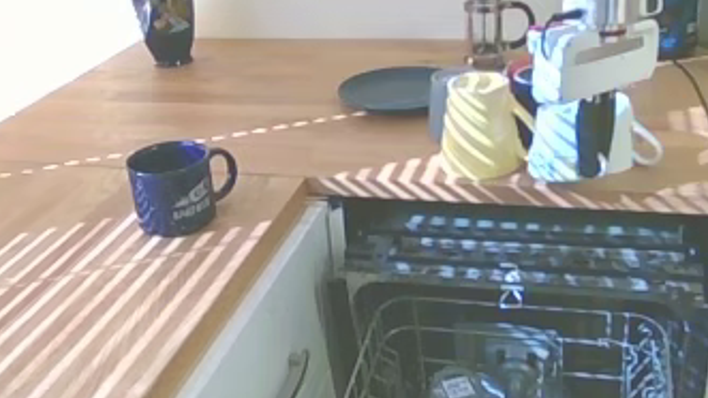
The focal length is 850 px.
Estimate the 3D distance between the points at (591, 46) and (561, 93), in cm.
7.0
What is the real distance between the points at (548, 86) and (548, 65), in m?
0.022
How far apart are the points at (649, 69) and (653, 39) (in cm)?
3.5
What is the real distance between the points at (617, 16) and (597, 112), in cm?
11.5
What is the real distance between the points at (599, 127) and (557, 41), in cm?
13.8
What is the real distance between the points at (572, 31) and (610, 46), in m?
0.075
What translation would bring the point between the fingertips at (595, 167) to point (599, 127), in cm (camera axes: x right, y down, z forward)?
-0.3, -4.7, -2.7
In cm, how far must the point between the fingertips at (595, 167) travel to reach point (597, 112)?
7.3
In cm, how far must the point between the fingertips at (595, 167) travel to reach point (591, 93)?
9.9
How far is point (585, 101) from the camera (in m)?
0.952
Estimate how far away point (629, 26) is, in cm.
95.3
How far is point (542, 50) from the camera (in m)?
0.888
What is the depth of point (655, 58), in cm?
100.4
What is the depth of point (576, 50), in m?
0.907
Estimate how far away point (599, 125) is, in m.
0.967
